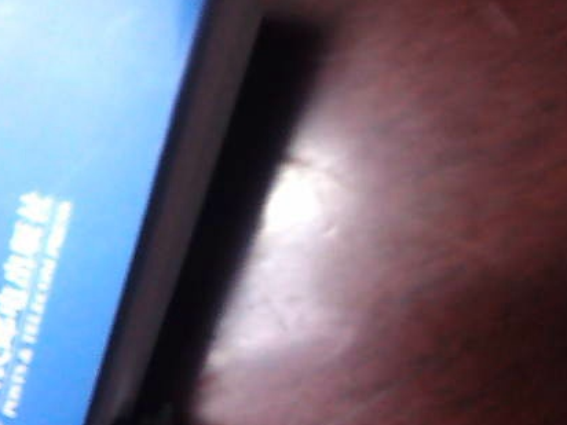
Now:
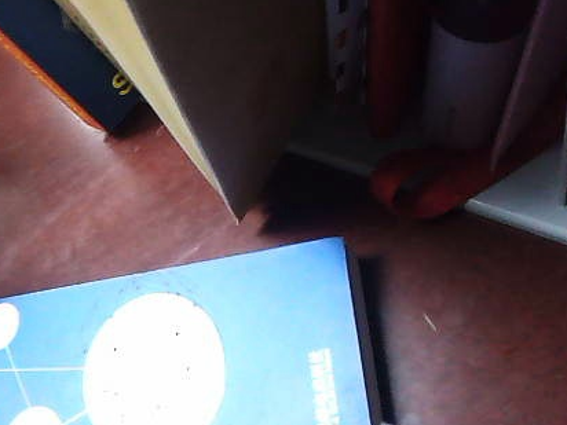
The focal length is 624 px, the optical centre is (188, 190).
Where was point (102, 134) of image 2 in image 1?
out of view
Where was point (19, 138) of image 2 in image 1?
out of view
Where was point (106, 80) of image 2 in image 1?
out of view
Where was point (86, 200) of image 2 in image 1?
out of view
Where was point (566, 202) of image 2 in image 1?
out of view
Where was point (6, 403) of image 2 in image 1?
out of view
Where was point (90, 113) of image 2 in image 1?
out of view
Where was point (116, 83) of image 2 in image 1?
out of view
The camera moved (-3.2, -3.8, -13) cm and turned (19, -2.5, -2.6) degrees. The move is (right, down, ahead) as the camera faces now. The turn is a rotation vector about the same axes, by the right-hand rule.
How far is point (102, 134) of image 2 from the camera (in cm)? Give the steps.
Match in image 1: out of view, so can't triangulate
Depth by eye ≈ 33.0 cm
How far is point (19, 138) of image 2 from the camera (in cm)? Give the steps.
Match in image 1: out of view, so can't triangulate
Depth by eye ≈ 36.1 cm
